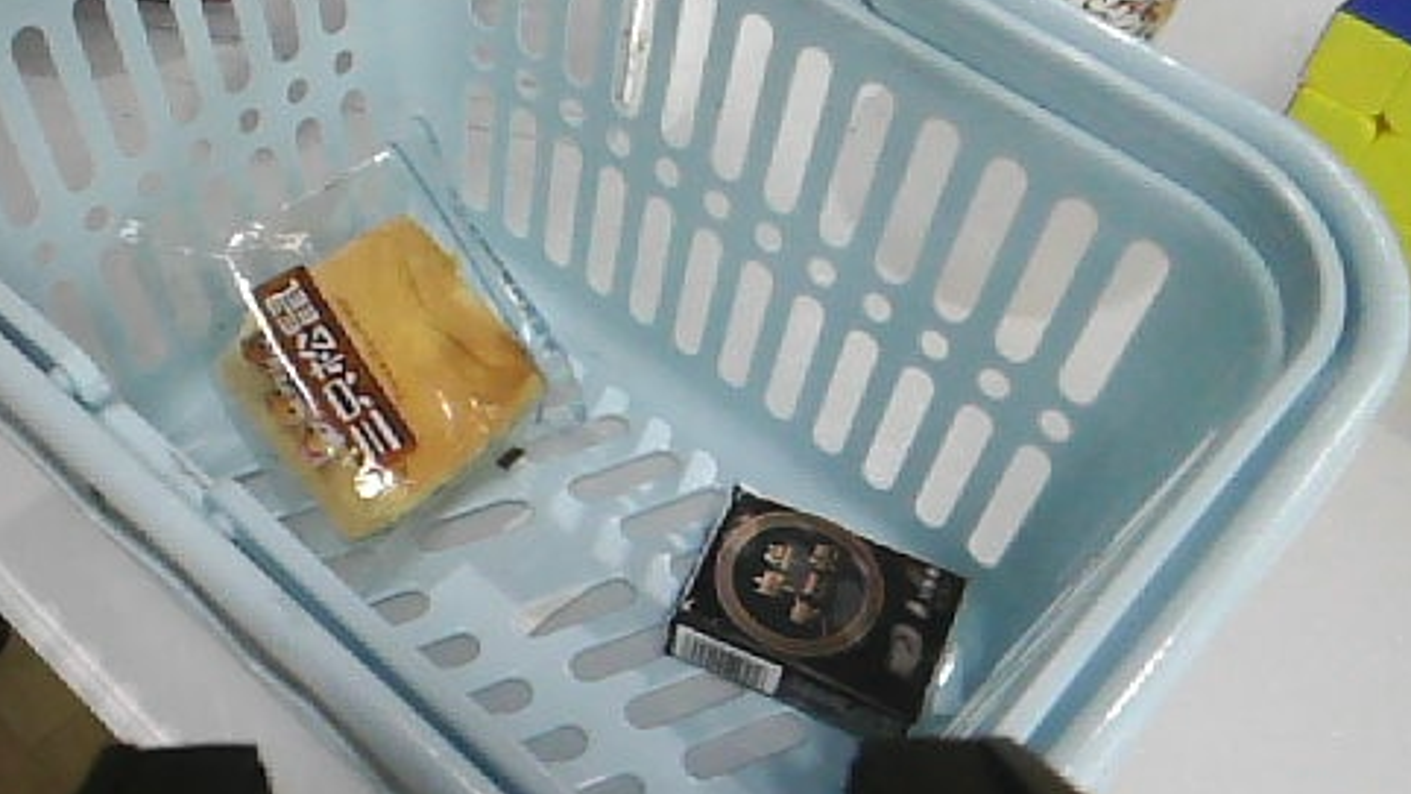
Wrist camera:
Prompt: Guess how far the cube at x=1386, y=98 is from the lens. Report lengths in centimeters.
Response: 47.9 centimeters.

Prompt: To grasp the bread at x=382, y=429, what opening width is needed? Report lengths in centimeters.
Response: Best guess: 8.0 centimeters.

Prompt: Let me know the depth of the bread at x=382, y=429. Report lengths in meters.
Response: 0.416 meters from the camera.

